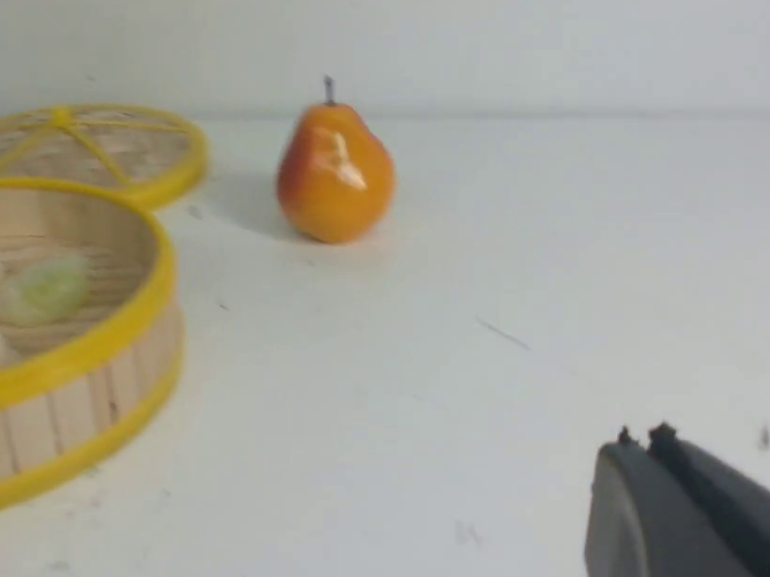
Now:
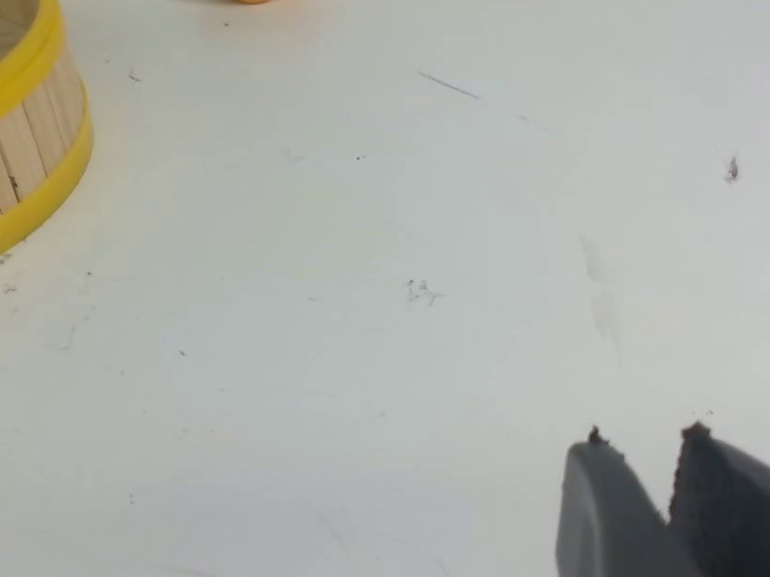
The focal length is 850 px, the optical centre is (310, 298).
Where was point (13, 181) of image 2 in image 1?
[113, 406]
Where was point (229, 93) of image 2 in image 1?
[307, 328]
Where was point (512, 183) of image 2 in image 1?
[562, 441]
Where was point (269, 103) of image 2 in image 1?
[341, 341]
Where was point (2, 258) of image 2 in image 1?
[92, 474]
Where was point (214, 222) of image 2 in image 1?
[284, 456]
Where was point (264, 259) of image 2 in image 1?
[327, 497]
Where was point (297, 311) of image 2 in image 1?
[354, 553]
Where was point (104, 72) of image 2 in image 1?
[198, 300]
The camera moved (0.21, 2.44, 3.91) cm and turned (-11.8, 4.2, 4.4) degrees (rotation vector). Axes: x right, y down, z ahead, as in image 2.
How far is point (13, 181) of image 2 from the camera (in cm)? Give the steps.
Same point in image 1: (113, 406)
Lens distortion: small
Corrected for the turn = (113, 406) rotated by (11.8, -4.2, -4.4) degrees = (50, 248)
Disparity in y = 248 − 181 = 67 px
Pixels from centre = 248 − 298 = -50 px
Depth = (focal length × move down − pixels from centre × move ahead) / disparity = (850 × 2.44 − (-50) × 3.91) / 67 = (2074 − (-195.5)) / 67 = 2269.5 / 67 = 33.9 cm
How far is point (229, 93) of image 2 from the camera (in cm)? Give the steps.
Same point in image 1: (307, 328)
Lens distortion: small
Corrected for the turn = (307, 328) rotated by (11.8, -4.2, -4.4) degrees = (239, 154)
Disparity in y = 154 − 93 = 61 px
Pixels from centre = 154 − 298 = -144 px
Depth = (focal length × move down − pixels from centre × move ahead) / disparity = (850 × 2.44 − (-144) × 3.91) / 61 = (2074 − (-563.04)) / 61 = 2637.04 / 61 = 43.2 cm
